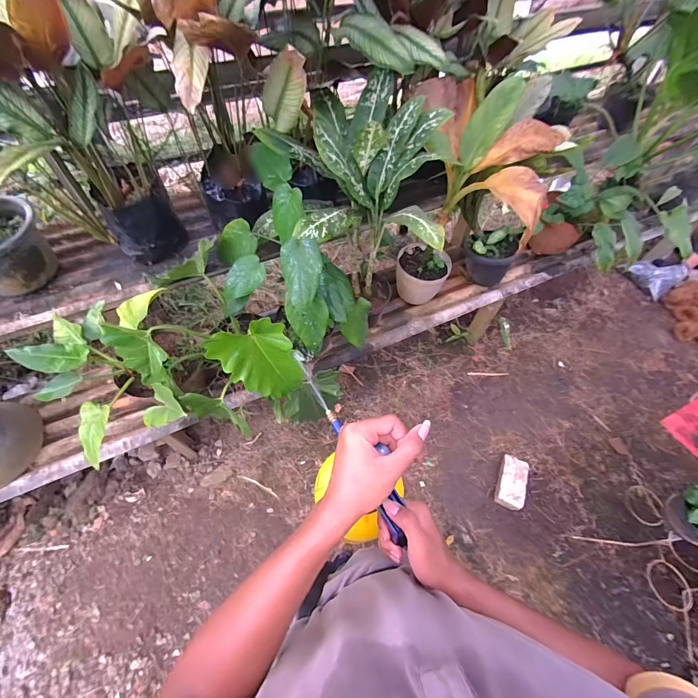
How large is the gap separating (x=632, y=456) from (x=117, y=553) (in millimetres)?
2259

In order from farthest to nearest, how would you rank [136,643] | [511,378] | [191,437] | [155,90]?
[511,378] → [191,437] → [136,643] → [155,90]

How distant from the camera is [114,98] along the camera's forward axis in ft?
2.97

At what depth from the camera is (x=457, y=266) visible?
172.9 centimetres

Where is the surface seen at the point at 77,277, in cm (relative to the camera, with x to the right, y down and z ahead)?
(-93.5, -24.6, 115.2)

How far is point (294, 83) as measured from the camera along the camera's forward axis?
2.549 ft

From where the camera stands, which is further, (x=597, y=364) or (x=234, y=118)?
(x=597, y=364)

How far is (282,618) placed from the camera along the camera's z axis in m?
0.30

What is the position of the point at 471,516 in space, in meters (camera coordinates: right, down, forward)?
(0.502, 0.687, 1.377)

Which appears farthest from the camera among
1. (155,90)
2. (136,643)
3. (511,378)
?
(511,378)

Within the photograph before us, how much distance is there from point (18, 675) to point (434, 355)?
2.02 meters

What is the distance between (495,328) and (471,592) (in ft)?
5.90

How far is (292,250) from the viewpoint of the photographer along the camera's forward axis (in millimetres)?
841

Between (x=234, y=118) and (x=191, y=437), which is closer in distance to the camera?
(x=234, y=118)

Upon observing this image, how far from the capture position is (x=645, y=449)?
5.158 ft

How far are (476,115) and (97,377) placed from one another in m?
1.61

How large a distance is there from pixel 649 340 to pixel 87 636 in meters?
3.02

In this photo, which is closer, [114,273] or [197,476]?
[114,273]

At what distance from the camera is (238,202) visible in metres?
1.13

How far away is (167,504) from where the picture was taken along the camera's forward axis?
1.40 m

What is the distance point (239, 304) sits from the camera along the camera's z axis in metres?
1.04

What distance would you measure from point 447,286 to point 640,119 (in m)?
1.21

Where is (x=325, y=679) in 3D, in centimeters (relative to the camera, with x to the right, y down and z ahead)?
(-1.7, 24.2, 24.5)
